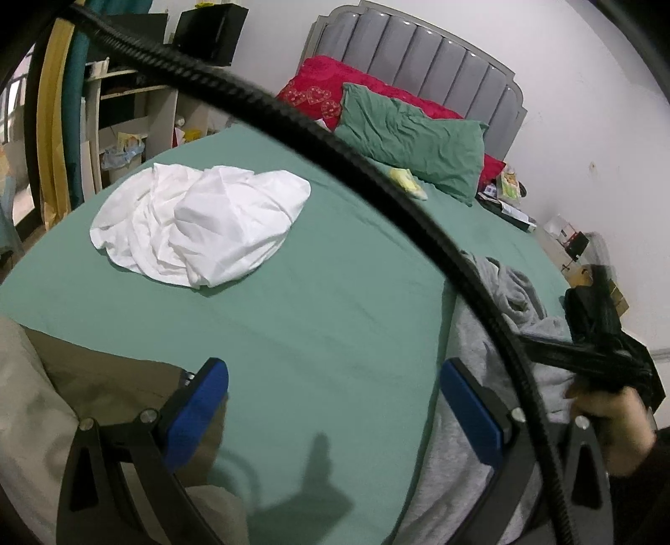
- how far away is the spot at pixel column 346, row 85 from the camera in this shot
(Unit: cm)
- 93.0 centimetres, roughly.
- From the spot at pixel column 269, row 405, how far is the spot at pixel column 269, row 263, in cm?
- That's roughly 18.3 centimetres.
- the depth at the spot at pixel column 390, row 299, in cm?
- The depth is 35.1 centimetres.
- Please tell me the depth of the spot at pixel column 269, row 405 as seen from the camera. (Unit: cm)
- Maybe 20.3 centimetres.
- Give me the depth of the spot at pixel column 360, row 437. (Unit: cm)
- 20.5 centimetres.
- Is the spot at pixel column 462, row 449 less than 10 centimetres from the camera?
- No.
